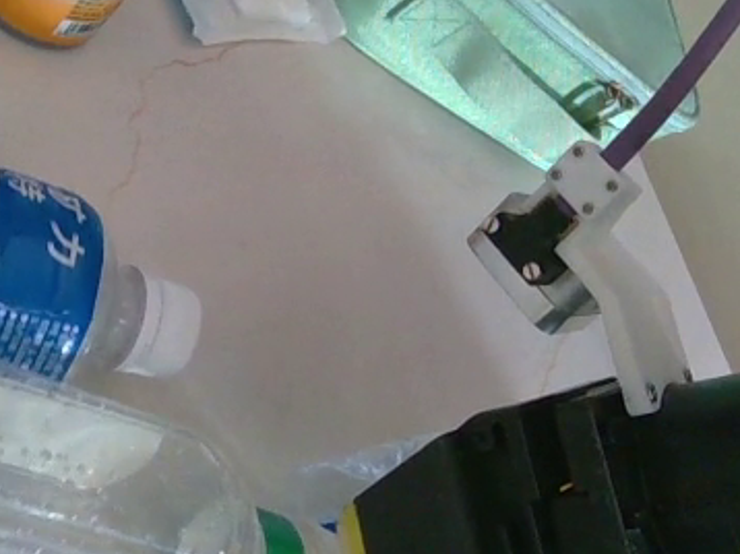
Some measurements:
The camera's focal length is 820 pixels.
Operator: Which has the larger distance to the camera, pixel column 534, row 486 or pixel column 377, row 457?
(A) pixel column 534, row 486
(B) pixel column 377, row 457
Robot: B
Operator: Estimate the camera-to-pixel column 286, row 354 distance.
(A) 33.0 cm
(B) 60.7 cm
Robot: A
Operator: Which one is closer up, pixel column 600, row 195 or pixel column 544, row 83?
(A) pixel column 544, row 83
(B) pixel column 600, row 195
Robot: B
